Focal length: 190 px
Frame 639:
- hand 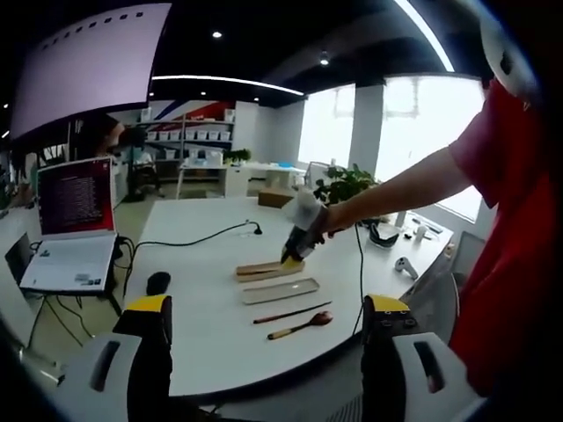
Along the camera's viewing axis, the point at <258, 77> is 3.79m out.
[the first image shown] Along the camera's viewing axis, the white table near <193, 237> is 0.73m out.
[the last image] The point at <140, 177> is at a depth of 3.65m.
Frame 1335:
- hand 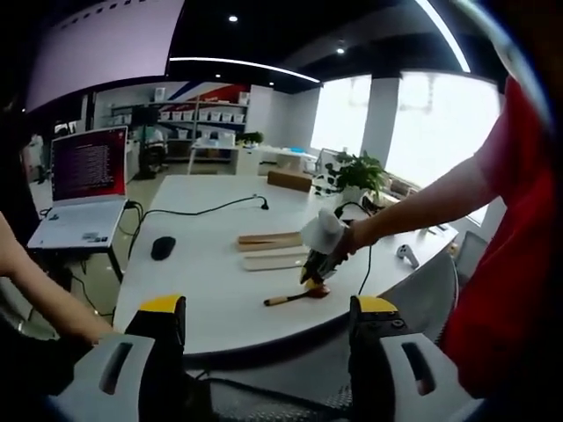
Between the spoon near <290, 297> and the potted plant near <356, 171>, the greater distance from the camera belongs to the potted plant.
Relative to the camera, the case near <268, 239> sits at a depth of 0.62m.
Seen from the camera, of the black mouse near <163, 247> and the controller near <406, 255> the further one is the controller.
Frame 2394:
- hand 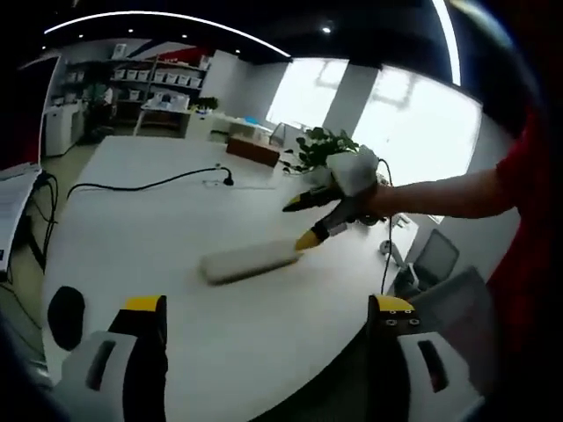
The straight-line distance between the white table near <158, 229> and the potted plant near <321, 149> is 0.94m.
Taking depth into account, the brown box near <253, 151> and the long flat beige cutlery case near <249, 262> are 0.78m apart.
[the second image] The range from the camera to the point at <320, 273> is 0.37m.
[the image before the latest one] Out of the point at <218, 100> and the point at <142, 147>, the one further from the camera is the point at <218, 100>.
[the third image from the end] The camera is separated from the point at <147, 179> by 3.83m.
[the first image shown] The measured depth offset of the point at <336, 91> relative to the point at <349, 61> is 1.07m.
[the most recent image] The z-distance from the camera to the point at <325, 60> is 2.83m.
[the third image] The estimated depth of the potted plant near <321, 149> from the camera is 1.01m.
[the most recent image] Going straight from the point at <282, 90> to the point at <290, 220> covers 4.45m.
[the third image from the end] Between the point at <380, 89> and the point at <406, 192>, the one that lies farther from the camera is the point at <380, 89>.
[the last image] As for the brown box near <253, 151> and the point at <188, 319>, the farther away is the brown box near <253, 151>.
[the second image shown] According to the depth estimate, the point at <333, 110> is 3.75m from the camera.
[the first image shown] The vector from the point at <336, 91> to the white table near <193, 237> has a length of 4.19m.
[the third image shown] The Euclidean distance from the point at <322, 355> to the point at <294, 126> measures 3.98m.
